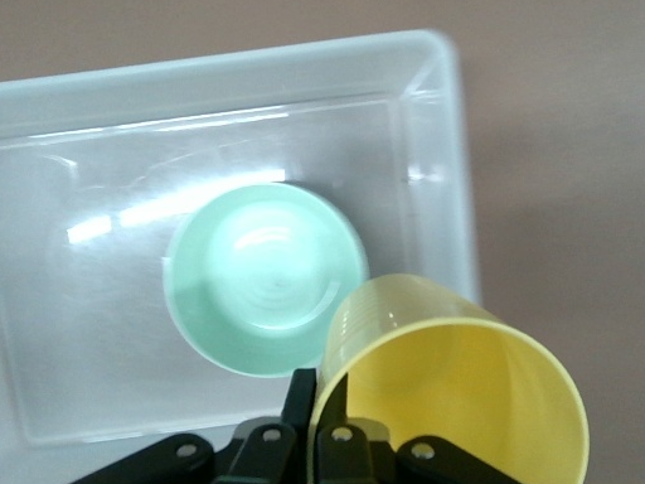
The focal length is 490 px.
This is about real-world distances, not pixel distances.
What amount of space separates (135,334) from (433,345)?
0.739ft

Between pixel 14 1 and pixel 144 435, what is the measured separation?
30.6 cm

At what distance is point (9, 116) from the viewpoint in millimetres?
291

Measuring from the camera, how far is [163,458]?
0.109 meters

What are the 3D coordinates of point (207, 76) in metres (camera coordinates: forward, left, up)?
(0.251, 0.059, 0.085)

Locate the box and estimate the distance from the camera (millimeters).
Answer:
(194, 88), 271 millimeters

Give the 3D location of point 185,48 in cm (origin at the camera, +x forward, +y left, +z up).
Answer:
(32.3, 9.0, 12.8)

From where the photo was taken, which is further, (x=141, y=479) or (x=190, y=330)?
(x=190, y=330)

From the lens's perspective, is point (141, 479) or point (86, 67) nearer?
point (141, 479)

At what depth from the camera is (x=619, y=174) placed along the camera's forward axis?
326 mm

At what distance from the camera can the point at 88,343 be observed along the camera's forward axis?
35.3 cm

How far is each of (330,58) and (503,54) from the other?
0.143 m

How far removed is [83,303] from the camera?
1.144 feet

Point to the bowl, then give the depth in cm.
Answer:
[268,277], 34.3 cm

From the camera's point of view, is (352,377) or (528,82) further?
(528,82)

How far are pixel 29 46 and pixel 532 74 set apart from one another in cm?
33.4

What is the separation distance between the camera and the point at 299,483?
4.90 inches

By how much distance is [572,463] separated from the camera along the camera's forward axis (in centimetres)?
14.0

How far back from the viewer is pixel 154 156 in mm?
334
